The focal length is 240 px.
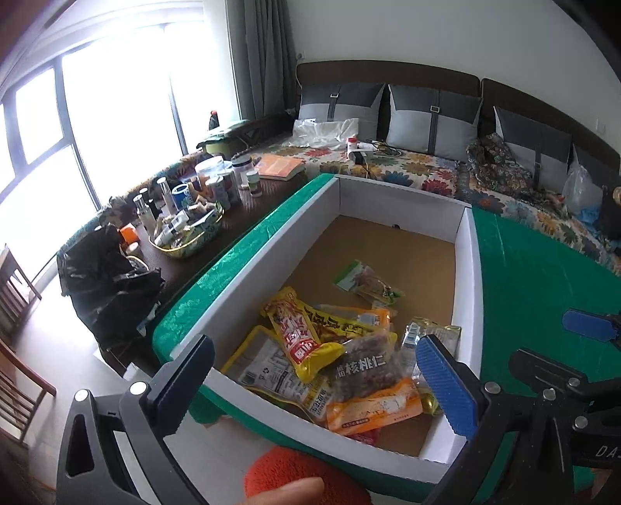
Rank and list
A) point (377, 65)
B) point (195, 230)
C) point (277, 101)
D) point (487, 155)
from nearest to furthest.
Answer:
point (195, 230) → point (487, 155) → point (377, 65) → point (277, 101)

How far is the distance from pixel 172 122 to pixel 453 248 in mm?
3244

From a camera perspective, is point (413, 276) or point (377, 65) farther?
point (377, 65)

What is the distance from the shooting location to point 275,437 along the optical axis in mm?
234

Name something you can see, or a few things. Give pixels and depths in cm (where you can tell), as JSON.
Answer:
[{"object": "white cardboard box", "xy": [464, 272], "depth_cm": 32.9}, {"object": "green cloth", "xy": [543, 280]}]

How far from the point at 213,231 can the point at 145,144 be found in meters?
2.617

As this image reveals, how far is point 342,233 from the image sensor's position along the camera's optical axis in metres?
0.511

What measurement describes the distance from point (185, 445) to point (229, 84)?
2193 mm

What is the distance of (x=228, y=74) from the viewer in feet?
3.971

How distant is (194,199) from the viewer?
79.3 cm

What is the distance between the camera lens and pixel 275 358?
0.902ft

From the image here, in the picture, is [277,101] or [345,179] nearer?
[345,179]

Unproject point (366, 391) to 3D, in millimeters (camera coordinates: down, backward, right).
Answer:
(141, -238, 61)

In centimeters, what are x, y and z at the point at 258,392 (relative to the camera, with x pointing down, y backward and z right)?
(14.5, -24.2, -6.2)

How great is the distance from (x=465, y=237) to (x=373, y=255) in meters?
0.184

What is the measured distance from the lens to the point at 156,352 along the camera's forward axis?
354 millimetres

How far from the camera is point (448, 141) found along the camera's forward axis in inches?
39.53

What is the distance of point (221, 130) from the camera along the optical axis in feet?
4.357
